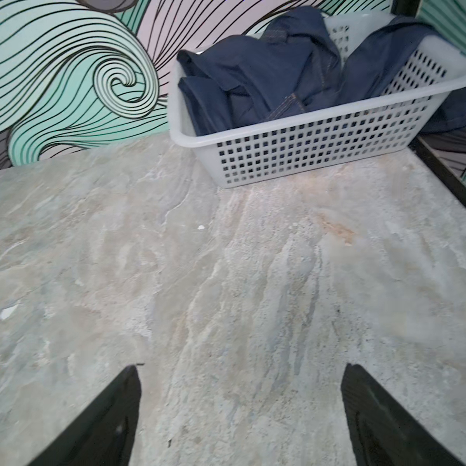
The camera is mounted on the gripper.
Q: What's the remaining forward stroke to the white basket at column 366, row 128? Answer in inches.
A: 10.7 in
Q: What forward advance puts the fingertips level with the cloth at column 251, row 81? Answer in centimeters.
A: 36.5 cm
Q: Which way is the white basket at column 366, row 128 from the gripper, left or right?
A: right
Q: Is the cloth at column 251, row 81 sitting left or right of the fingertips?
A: right
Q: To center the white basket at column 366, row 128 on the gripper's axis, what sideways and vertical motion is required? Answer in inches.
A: right 6.1 in, up 1.9 in
